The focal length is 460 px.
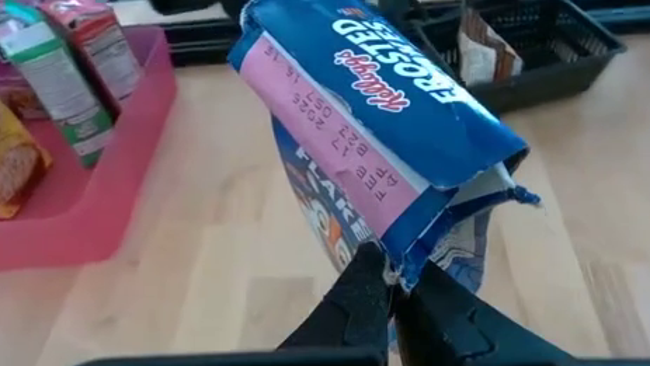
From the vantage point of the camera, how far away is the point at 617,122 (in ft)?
1.278

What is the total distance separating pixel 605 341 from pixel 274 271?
8.76 inches

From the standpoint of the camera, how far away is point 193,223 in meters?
0.381

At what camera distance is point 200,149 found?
441 mm

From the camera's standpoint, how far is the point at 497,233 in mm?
332

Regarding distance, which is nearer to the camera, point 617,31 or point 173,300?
point 173,300

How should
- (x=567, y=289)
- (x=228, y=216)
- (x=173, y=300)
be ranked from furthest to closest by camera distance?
(x=228, y=216), (x=173, y=300), (x=567, y=289)

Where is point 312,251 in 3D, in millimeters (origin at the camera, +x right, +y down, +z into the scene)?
(-9, 52, 344)

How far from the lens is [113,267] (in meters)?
0.363

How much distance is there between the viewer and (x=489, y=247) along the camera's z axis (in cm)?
32.5

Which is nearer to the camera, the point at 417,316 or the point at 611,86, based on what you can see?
the point at 417,316

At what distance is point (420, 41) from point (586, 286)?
0.890 ft

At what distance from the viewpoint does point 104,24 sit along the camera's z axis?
390 mm

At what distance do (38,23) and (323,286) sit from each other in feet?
0.959

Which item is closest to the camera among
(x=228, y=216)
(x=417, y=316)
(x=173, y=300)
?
(x=417, y=316)

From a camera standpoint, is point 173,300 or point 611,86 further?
point 611,86

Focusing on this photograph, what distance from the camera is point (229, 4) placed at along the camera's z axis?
209 mm

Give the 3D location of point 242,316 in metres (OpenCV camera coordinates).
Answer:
(-0.057, 0.092, 0.318)

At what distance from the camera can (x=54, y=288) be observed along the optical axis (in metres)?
0.357

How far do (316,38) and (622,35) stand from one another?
51.8cm

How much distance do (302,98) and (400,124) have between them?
2.3 cm

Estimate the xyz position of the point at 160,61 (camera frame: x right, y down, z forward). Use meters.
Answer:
(-0.163, -0.121, 0.458)

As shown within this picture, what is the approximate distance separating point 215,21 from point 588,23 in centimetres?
41.5
